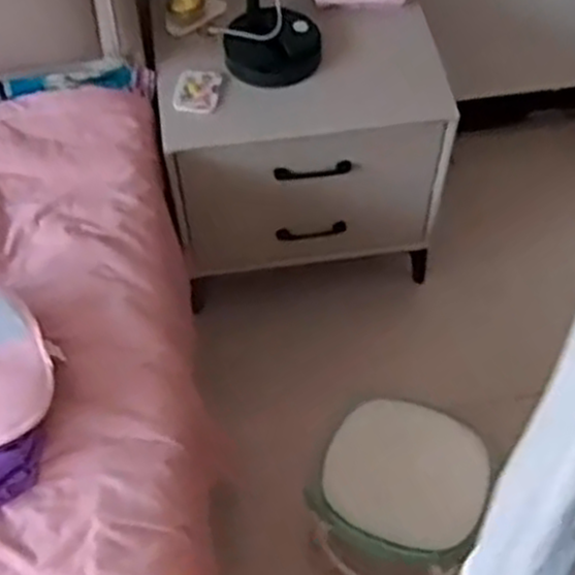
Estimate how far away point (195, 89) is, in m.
1.285
